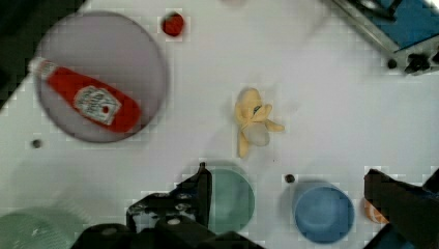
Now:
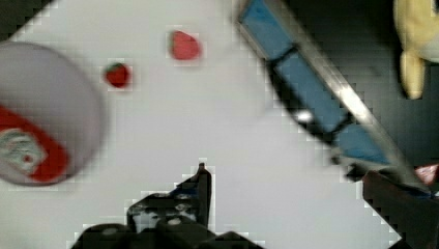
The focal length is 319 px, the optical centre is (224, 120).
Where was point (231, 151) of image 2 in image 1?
hidden
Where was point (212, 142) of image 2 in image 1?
hidden
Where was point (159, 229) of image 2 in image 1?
on the gripper
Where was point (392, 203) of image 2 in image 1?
on the gripper
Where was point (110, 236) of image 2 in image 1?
on the gripper
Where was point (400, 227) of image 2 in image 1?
on the gripper
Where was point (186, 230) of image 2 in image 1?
on the gripper
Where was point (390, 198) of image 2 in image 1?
on the gripper
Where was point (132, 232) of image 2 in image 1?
on the gripper
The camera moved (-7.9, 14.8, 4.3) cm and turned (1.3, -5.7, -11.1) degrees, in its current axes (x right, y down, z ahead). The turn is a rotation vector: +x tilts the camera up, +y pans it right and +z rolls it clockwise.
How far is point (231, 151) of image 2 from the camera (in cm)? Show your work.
Same point in image 1: hidden, so can't triangulate
Depth by eye ≈ 56.1 cm
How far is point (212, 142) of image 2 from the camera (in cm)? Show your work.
Same point in image 1: hidden, so can't triangulate
Depth by eye ≈ 56.2 cm
